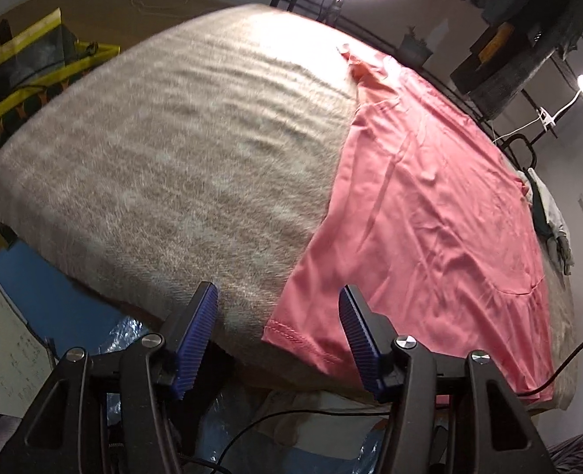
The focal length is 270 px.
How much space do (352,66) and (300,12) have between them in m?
1.000

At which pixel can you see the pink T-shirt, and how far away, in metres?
(427, 214), 0.234 metres

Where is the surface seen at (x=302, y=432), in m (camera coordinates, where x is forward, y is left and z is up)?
(0.372, -0.024, -0.334)

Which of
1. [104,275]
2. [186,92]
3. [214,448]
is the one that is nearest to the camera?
[104,275]

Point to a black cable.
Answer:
(303, 412)

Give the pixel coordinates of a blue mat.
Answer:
(69, 286)

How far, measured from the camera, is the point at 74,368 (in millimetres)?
52

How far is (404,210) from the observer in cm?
22.5

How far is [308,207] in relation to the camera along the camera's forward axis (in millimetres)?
192

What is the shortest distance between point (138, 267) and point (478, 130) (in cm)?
70.2

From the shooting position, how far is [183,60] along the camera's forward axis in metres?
0.237

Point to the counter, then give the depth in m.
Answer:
(170,154), 0.175 m

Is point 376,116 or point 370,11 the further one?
point 370,11

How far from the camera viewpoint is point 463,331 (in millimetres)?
186

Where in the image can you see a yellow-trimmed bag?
(11,74)

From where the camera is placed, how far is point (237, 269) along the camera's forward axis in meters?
0.153

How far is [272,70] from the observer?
275 millimetres

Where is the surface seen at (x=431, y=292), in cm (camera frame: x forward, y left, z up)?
(19.4, -11.3, -4.6)

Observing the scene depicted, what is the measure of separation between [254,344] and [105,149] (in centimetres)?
17.2

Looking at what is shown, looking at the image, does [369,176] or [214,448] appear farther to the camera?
[214,448]

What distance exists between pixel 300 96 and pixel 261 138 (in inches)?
3.72

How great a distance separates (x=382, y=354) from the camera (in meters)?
0.073
